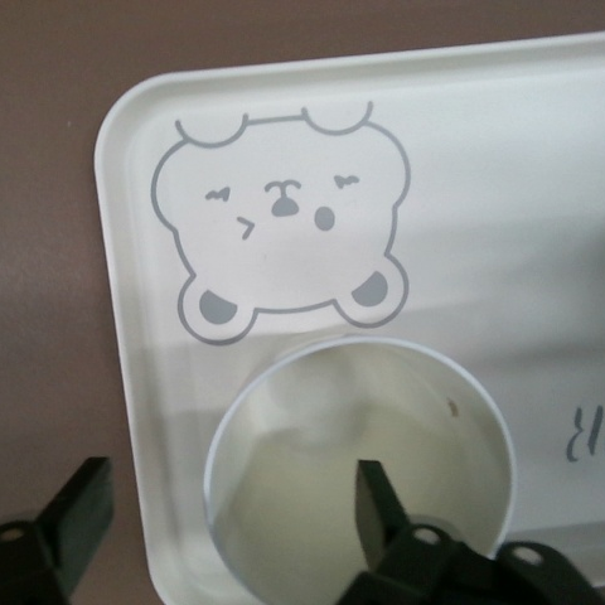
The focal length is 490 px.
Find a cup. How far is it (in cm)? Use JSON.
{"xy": [348, 400], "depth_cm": 19.6}
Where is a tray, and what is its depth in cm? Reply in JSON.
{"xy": [454, 201], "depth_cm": 19.8}
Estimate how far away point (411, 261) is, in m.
0.199
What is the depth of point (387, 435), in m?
0.186
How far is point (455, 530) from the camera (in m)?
0.134
